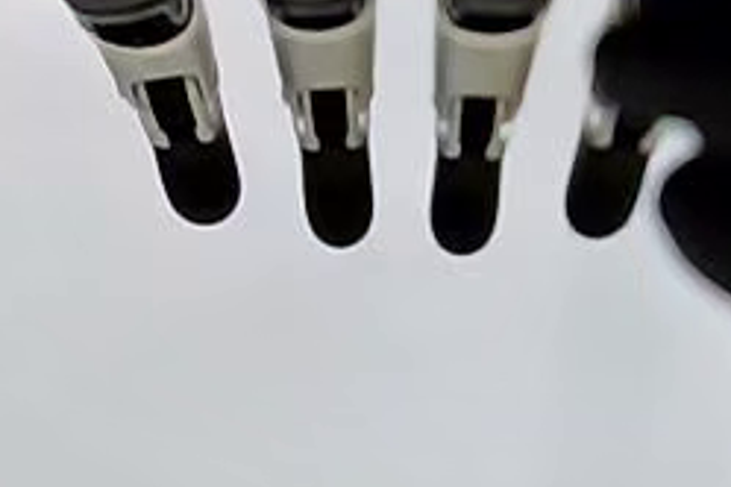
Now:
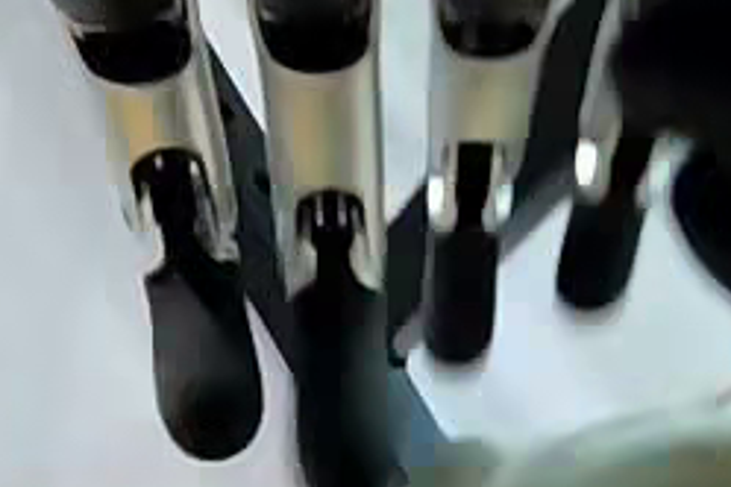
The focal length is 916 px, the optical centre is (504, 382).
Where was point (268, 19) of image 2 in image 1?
on the gripper
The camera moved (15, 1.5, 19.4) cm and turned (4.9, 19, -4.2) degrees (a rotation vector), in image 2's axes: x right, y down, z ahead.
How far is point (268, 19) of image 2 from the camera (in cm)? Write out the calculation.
Same point in image 1: it moves with the camera, so can't triangulate
Depth by eye ≈ 11.9 cm
